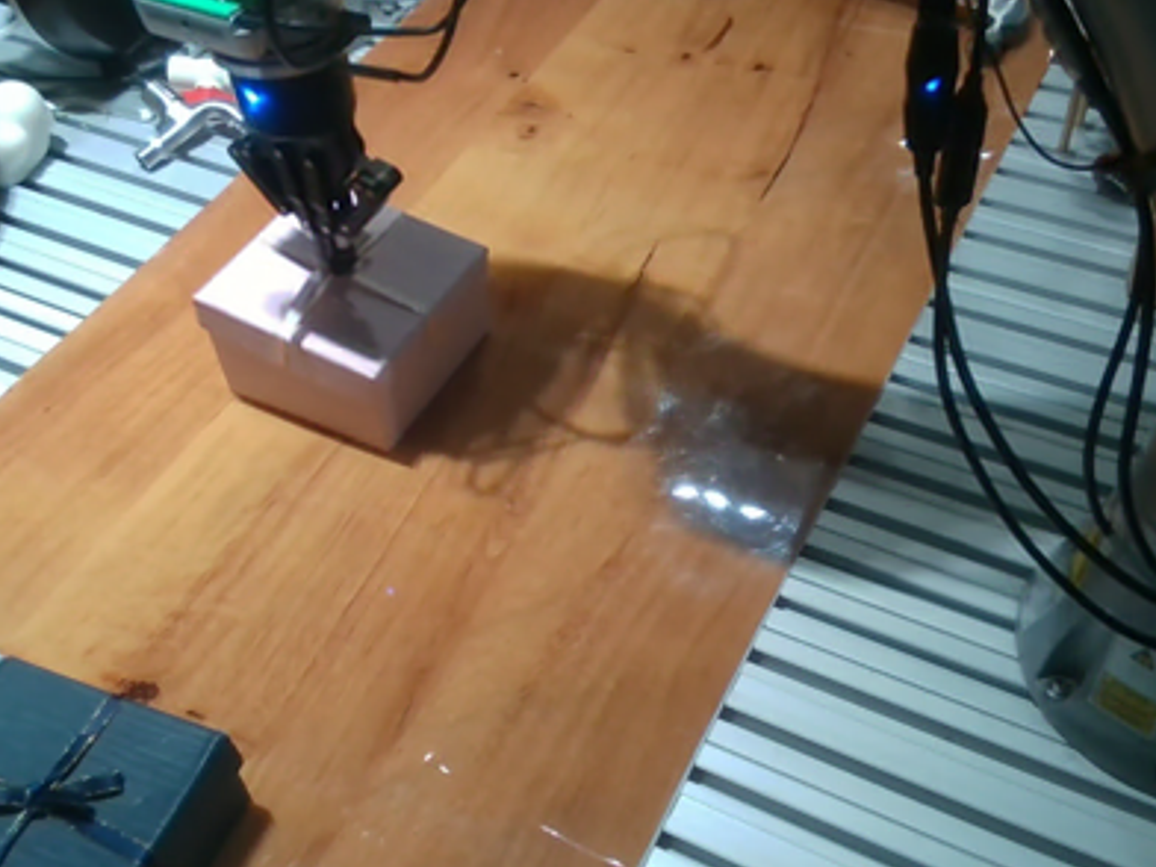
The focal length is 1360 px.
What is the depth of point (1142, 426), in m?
0.71
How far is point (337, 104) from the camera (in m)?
0.85
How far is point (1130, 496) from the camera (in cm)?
70.7
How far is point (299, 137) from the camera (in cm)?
85.3
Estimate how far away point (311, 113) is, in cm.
84.4
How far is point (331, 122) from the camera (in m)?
0.86
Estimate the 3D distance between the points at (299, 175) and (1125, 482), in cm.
55.4
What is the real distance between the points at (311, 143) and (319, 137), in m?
0.01
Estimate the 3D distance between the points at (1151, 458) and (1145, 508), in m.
0.03
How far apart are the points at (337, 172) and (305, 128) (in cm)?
4.4
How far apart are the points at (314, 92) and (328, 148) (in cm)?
4.6
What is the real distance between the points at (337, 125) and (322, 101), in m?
0.02
